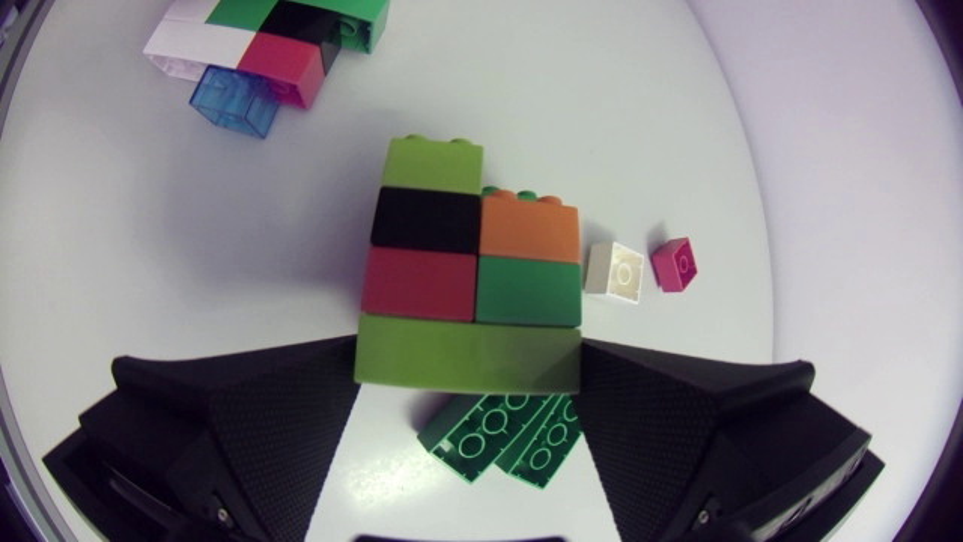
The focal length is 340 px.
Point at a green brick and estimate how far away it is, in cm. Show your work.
Pixel: (530, 291)
Edges: (527, 325), (530, 261)
Span in pixels = √((530 − 527)² + (325 − 261)²) = 64 px
Real span ≈ 1.9 cm
Depth = focal length × real span / span in pixels = 340 × 1.9 / 64 = 10.1 cm
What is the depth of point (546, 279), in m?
0.102
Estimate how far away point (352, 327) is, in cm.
14.5
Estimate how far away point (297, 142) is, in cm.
14.1
